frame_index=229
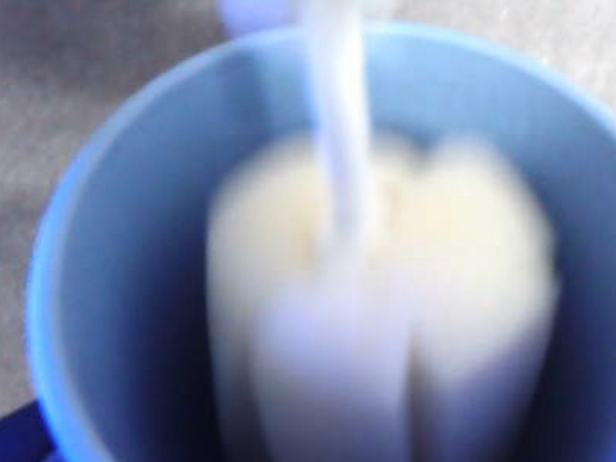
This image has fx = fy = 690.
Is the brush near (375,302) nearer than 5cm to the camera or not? No
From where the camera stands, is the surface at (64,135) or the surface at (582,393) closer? The surface at (582,393)
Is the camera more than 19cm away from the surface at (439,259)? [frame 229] No
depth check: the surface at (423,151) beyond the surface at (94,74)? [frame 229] No
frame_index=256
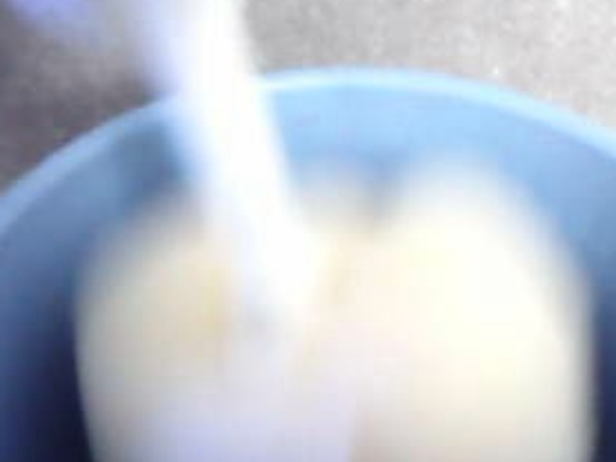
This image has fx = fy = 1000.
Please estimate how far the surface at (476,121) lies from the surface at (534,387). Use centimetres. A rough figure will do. 3cm
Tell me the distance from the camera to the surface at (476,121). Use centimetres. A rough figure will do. 10cm
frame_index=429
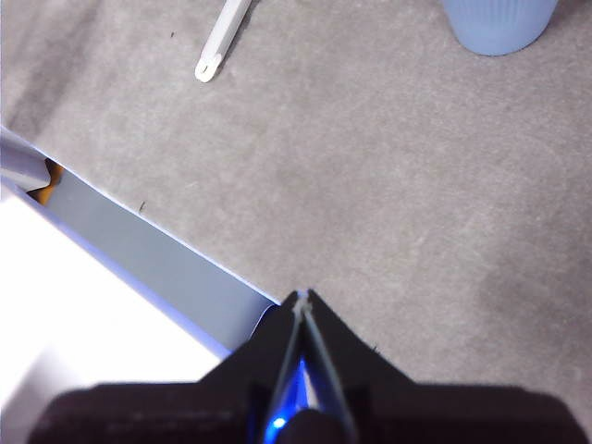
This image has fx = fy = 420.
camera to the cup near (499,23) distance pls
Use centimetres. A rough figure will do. 21cm
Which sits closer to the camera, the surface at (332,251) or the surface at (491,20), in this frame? The surface at (491,20)
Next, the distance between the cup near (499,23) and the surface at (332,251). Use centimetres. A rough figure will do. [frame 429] 16cm
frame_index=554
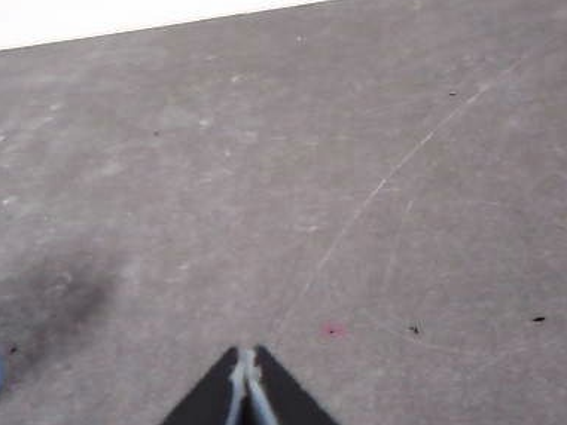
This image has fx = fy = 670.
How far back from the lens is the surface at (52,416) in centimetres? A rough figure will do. 28cm
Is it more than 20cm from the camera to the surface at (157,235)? Yes
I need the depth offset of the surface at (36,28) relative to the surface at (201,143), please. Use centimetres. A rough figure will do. 27cm
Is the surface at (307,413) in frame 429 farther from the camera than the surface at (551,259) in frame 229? No
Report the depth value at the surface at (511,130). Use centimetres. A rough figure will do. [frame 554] 43cm
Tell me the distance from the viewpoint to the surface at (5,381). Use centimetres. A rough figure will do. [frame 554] 30cm
